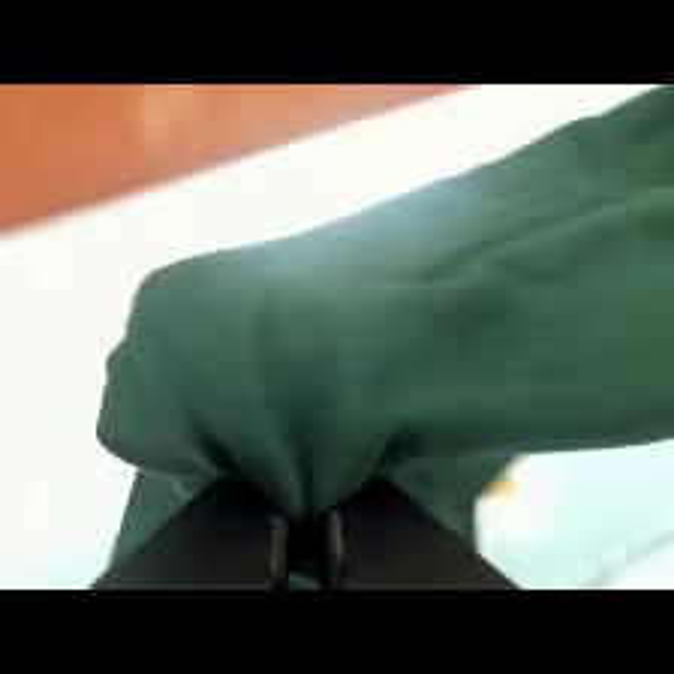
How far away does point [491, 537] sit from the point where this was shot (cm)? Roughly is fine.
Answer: 69 centimeters
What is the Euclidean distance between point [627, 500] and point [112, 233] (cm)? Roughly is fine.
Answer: 62 centimeters
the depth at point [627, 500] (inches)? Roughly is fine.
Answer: 28 inches
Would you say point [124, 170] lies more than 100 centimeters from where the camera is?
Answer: no
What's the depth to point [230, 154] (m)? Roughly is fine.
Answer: 0.90 meters
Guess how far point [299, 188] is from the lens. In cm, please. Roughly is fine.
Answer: 89 centimeters
